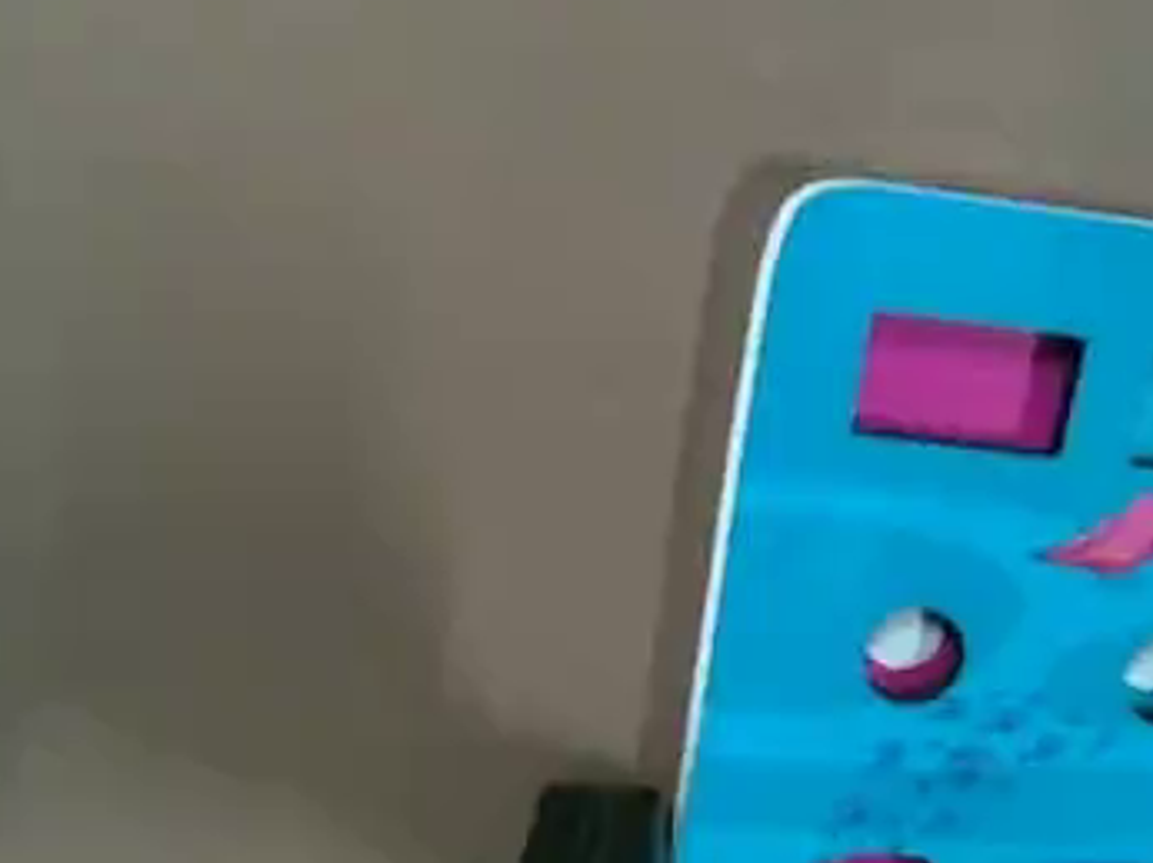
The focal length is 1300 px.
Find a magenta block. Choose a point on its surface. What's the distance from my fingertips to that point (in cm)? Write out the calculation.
Where the fingertips would meet: at (610, 857), depth ≈ 15.6 cm
Magenta block: at (944, 378), depth ≈ 14.4 cm
Forward = object depth - fingertip depth = 14.4 - 15.6 = -1.2 cm
Right of the fingertips ≈ 3.8 cm
Down from the fingertips ≈ -5.7 cm
Distance = √(forward² + right² + down²) = √((-1.2)² + 3.8² + (-5.7)²) = 7.0 cm
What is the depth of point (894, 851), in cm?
15.6
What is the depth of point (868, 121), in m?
0.142
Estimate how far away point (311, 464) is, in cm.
14.5
